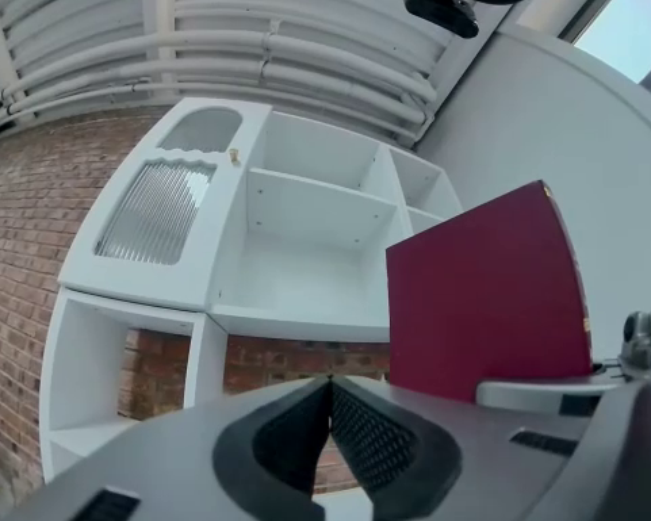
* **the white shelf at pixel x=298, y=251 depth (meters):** 0.649
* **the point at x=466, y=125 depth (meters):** 0.992
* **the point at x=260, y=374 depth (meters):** 0.507
